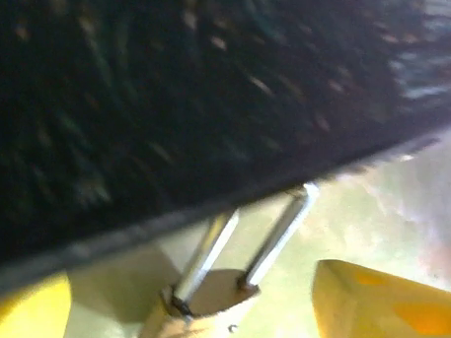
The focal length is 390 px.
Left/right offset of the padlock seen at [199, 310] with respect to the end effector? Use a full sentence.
The horizontal offset in the image from the tool tip to the padlock seen at [199, 310] is 0.3 centimeters right.
